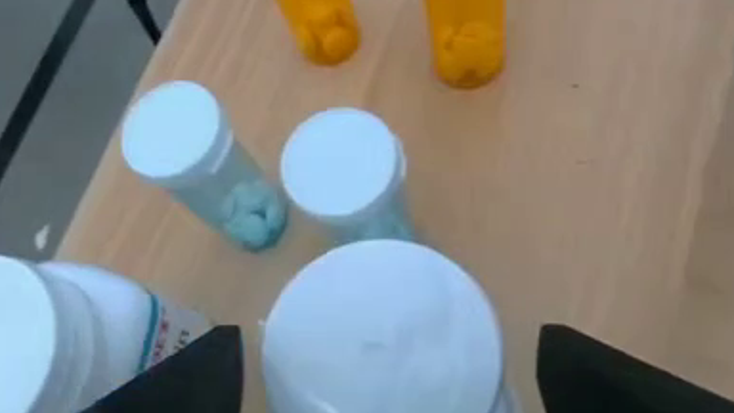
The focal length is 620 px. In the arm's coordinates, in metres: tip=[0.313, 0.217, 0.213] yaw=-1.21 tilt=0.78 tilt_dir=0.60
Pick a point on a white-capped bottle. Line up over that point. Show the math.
White-capped bottle: pixel (385, 377)
Spot straight below the gripper: (389, 355)
Gap right in the image ~ 0.002 m
Gap up in the image ~ -0.007 m
Image right, in the arm's axes = (cos(yaw), sin(yaw)) = (cos(-1.21), sin(-1.21)) = (0.353, -0.936)
Image up, in the arm's axes = (-sin(yaw), cos(yaw)) = (0.936, 0.353)
Move = gap right * image right + gap up * image up = 0.002 * (0.353, -0.936) + (-0.007) * (0.936, 0.353) = (-0.006, -0.004) m
New position = tip + move = (0.313, 0.217) + (-0.006, -0.004) = (0.307, 0.213) m
Distance to move = sqrt((-0.006)**2 + (-0.004)**2) = 0.007 m
Lined up to begin with (within 0.02 m)? 0.007 < 0.02, so yes
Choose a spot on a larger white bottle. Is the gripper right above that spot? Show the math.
Larger white bottle: pixel (4, 356)
Spot straight below the gripper: (389, 355)
Gap right in the image ~ -0.069 m
Gap up in the image ~ 0.001 m
Image right, in the arm's axes = (cos(yaw), sin(yaw)) = (cos(-1.21), sin(-1.21)) = (0.353, -0.936)
Image up, in the arm's axes = (-sin(yaw), cos(yaw)) = (0.936, 0.353)
Move = gap right * image right + gap up * image up = -0.069 * (0.353, -0.936) + 0.001 * (0.936, 0.353) = (-0.023, 0.065) m
New position = tip + move = (0.313, 0.217) + (-0.023, 0.065) = (0.290, 0.282) m
Distance to move = sqrt((-0.023)**2 + 0.065**2) = 0.069 m
Lined up (within 0.02 m)? 0.069 >= 0.02, so no
